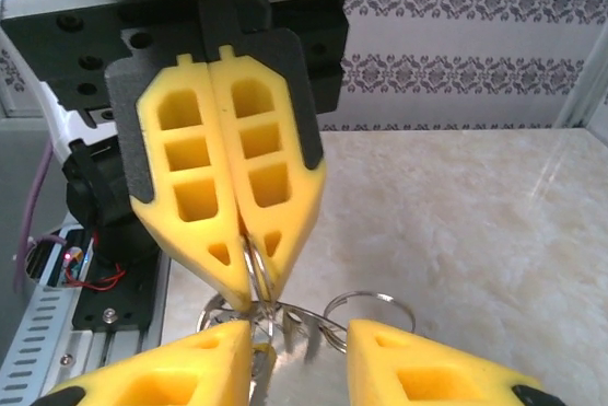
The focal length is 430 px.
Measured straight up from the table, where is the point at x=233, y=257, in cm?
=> Its height is 28.5 cm.
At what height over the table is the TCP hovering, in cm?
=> The drop is 28.3 cm.
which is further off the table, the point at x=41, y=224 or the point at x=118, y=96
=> The point at x=118, y=96 is higher.
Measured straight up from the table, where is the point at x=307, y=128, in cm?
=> It's 30.8 cm up.
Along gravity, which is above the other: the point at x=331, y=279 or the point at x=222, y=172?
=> The point at x=222, y=172 is higher.
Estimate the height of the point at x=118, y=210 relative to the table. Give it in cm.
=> Its height is 10.2 cm.
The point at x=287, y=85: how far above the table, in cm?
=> Its height is 31.6 cm.
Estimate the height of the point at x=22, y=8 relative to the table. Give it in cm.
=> It's 32.9 cm up.
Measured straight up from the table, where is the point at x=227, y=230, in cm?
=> It's 29.0 cm up.
